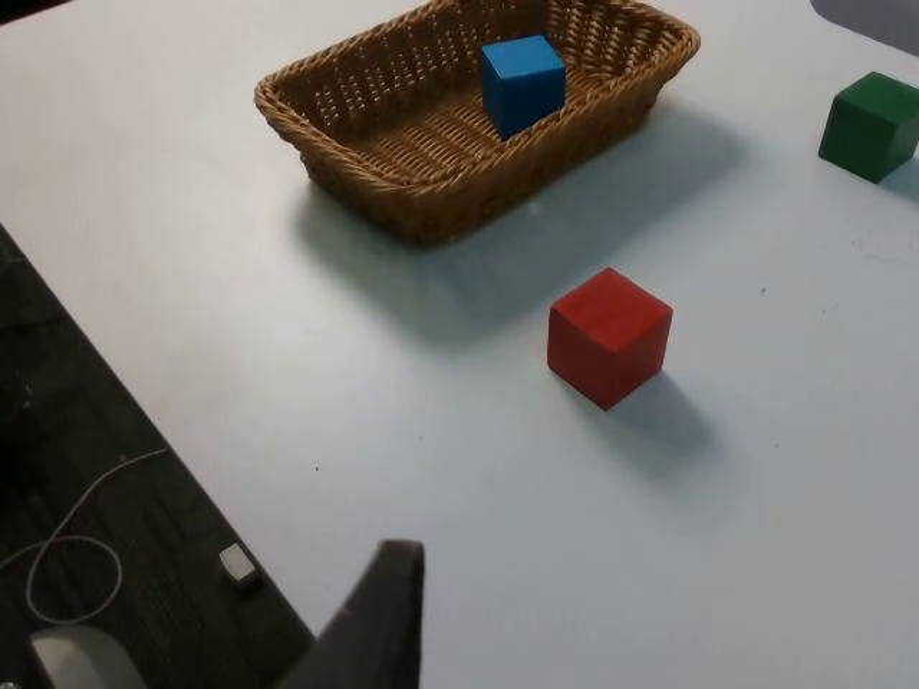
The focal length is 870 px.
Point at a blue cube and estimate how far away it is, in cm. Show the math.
Pixel: (521, 71)
Edge pixels: (482, 94), (564, 79)
Size in the image = √((564 - 482)² + (94 - 79)²) = 83 px
Physical size ≈ 6.5 cm
Depth = focal length · physical size / size in the image = 870 · 6.5 / 83 = 68.1 cm
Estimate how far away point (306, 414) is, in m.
0.504
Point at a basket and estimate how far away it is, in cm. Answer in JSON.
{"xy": [381, 114], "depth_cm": 69.2}
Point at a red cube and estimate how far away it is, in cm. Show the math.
Pixel: (608, 326)
Edge pixels: (570, 384), (643, 290)
Size in the image = √((643 - 570)² + (384 - 290)²) = 119 px
Physical size ≈ 6.7 cm
Depth = focal length · physical size / size in the image = 870 · 6.7 / 119 = 49.0 cm
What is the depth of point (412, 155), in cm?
65.9
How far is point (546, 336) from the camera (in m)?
0.538
